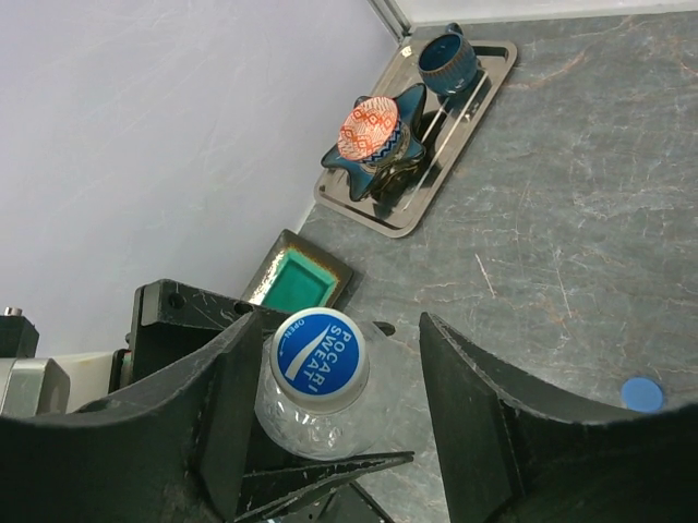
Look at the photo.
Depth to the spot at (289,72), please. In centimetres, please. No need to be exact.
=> 76 centimetres
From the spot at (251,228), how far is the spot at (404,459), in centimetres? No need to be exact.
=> 66 centimetres
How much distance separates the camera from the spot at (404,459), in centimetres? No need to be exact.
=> 21 centimetres
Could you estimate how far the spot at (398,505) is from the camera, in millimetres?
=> 500 millimetres
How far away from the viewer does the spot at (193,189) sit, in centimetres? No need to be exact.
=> 72 centimetres
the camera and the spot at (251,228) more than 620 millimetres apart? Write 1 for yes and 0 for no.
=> 1
